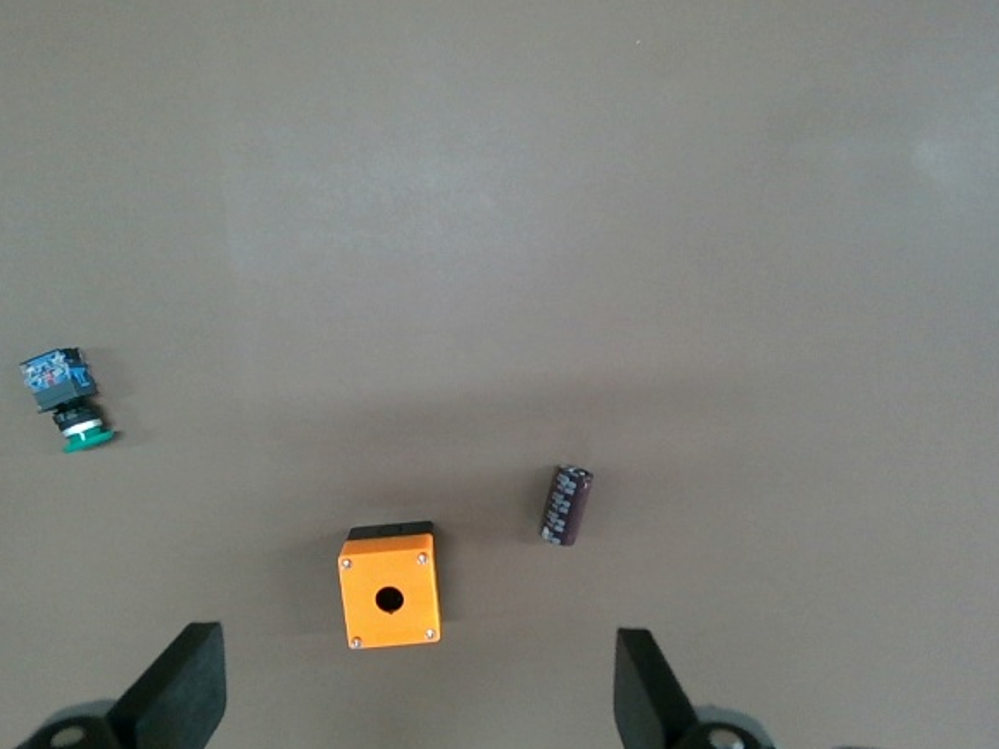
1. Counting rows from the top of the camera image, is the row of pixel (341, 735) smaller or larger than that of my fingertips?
Larger.
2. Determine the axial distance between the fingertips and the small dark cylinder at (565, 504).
Approximately 375 millimeters.
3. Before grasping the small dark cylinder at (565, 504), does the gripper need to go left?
No.
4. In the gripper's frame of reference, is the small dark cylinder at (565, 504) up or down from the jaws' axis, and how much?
Down: 69 millimeters.
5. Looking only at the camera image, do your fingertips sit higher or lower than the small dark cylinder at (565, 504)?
Lower.
